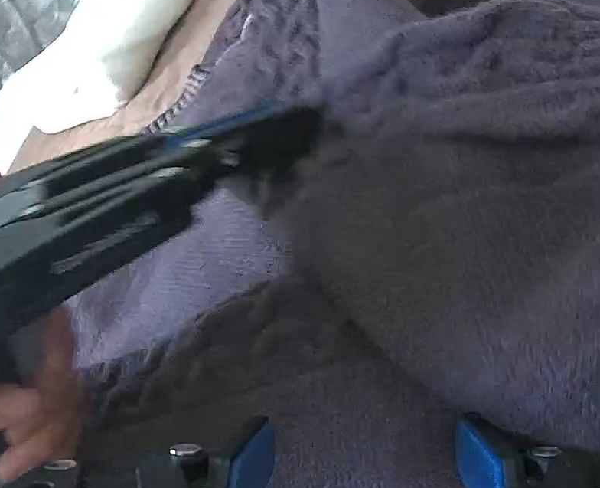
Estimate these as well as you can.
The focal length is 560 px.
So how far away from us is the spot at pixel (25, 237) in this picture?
16.3 cm
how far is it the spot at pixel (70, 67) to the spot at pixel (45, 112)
10.6 cm
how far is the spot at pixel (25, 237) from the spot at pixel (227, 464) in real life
10.4 cm
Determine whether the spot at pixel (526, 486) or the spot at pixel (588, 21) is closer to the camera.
the spot at pixel (526, 486)
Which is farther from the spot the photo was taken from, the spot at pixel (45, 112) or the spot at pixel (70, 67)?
the spot at pixel (45, 112)
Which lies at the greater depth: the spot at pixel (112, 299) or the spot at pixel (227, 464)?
the spot at pixel (112, 299)
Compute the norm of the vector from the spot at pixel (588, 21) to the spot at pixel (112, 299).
28.8 cm
